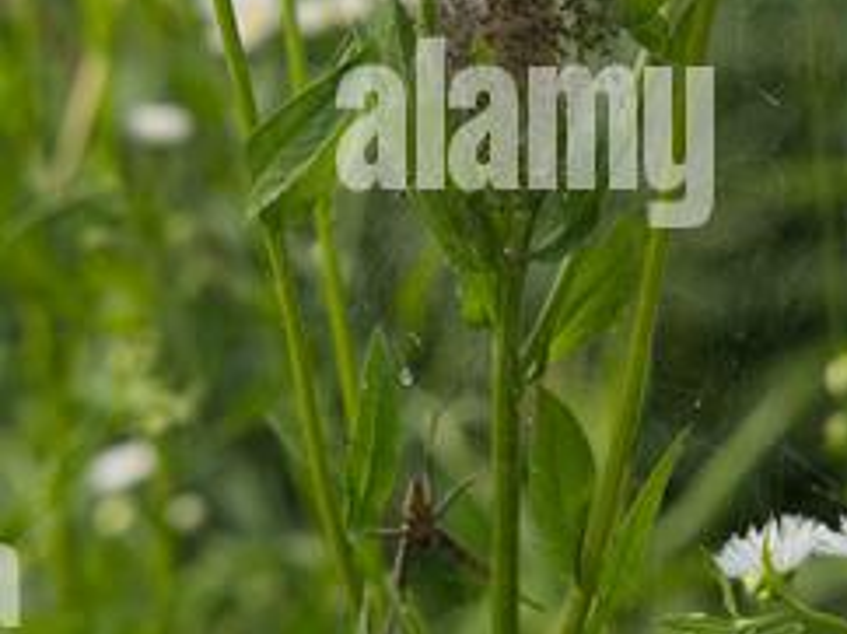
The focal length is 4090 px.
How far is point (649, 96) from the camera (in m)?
0.425
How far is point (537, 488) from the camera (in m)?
0.434
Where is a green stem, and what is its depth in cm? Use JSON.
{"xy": [236, 61], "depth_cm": 44.4}
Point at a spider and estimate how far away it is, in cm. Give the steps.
Pixel: (425, 530)
Edge pixels: (404, 590), (425, 467)
Span in the image = sqrt((425 - 404)^2 + (590 - 467)^2) = 125 px
True span: about 1.3 cm
Depth = focal length * true span / span in the image = 4090 * 1.3 / 125 = 42.5 cm
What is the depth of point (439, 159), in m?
0.414
